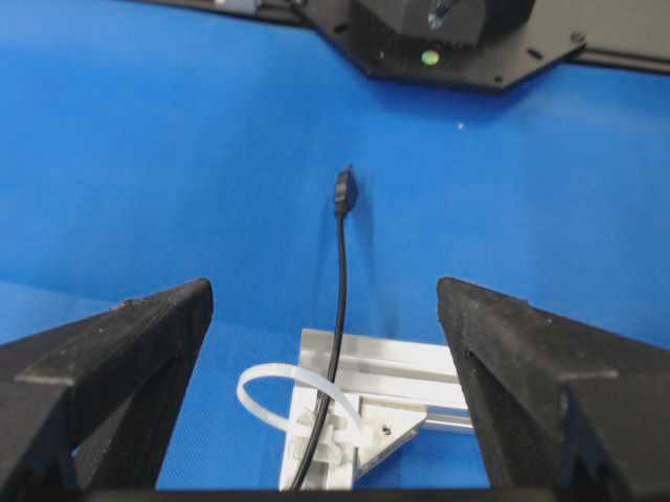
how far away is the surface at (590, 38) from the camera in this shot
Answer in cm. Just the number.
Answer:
41.7
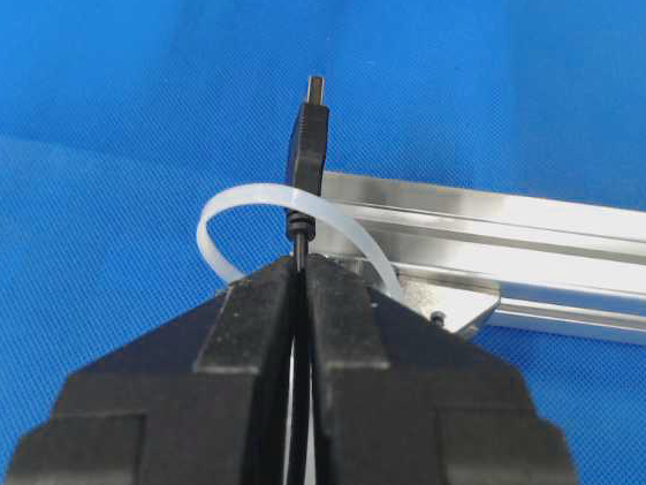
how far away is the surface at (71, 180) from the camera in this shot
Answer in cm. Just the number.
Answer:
22.4
